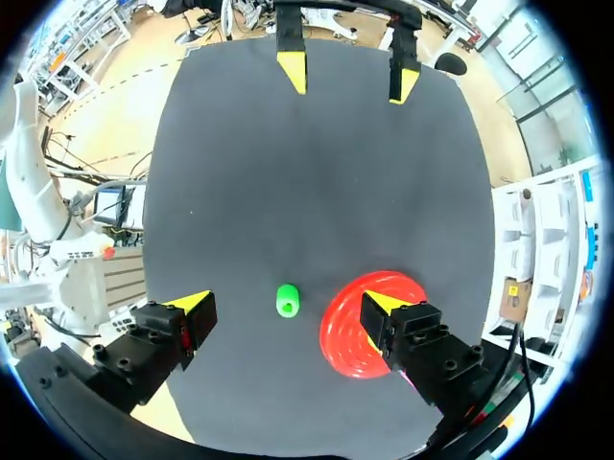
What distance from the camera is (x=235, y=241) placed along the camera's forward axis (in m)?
0.254

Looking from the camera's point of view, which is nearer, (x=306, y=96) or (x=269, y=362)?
(x=269, y=362)

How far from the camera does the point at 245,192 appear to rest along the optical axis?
0.260 m

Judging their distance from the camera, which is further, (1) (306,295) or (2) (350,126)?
(2) (350,126)

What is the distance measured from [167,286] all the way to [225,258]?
109 mm

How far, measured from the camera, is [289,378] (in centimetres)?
23.6

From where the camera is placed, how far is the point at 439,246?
25.8cm

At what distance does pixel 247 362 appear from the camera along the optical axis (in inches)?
9.37

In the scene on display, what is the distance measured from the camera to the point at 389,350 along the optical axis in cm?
6.3

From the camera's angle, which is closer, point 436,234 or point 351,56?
point 436,234

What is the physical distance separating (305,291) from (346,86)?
327 mm

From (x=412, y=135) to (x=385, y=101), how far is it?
7.5cm

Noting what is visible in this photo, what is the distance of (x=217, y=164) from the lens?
0.262 m

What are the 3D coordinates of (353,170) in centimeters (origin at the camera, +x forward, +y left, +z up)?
(26.5, -8.0, 7.4)

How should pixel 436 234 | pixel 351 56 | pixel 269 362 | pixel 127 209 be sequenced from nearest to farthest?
pixel 269 362 < pixel 436 234 < pixel 351 56 < pixel 127 209

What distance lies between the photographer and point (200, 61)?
0.278 meters

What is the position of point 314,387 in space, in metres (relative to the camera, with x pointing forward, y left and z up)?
(0.235, -0.028, -0.251)

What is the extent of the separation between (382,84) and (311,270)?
1.119 feet

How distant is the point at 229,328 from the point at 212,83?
39.8 cm

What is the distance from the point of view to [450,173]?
0.268 m

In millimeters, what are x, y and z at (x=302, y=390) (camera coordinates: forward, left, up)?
(234, -11, -256)

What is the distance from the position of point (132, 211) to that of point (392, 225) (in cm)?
92.1

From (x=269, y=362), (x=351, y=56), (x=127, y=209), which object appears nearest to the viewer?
(x=269, y=362)
